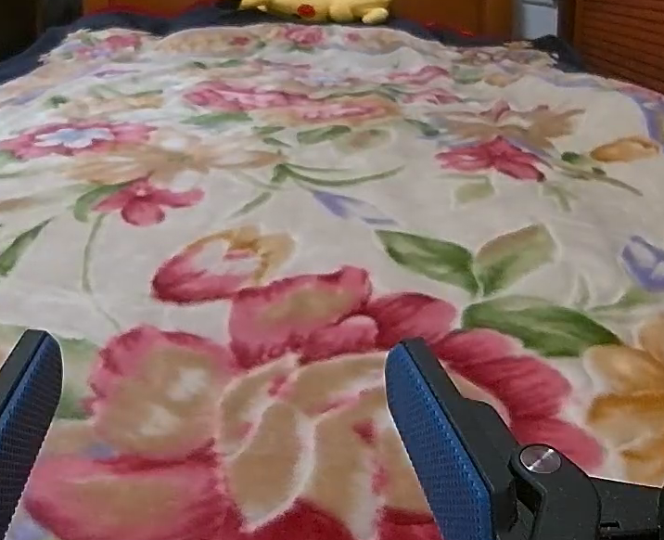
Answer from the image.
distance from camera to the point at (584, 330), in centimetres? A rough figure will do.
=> 33 cm
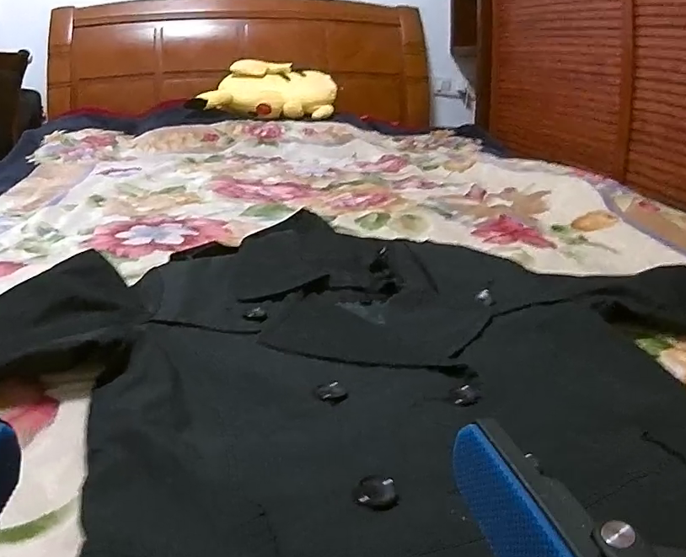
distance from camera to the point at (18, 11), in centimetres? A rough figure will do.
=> 151 cm
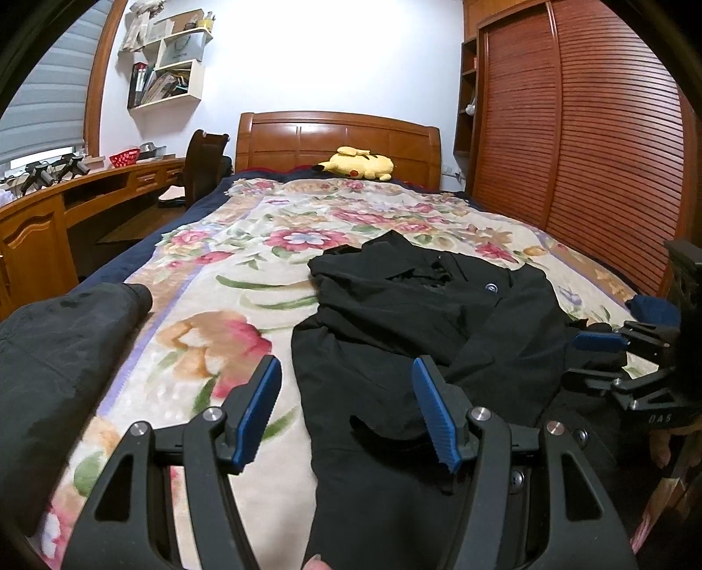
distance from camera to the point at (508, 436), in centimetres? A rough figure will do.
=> 6 cm
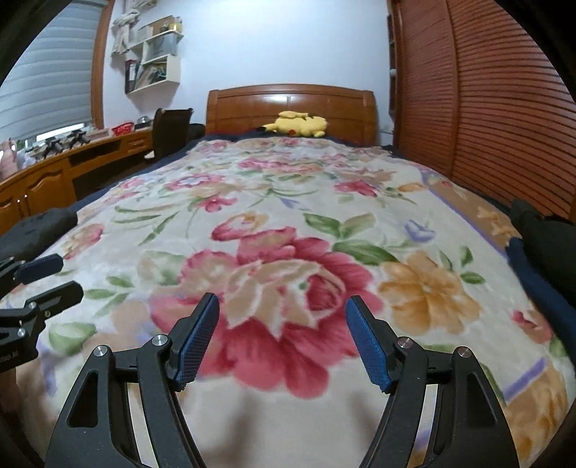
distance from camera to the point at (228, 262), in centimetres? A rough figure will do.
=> 30 cm
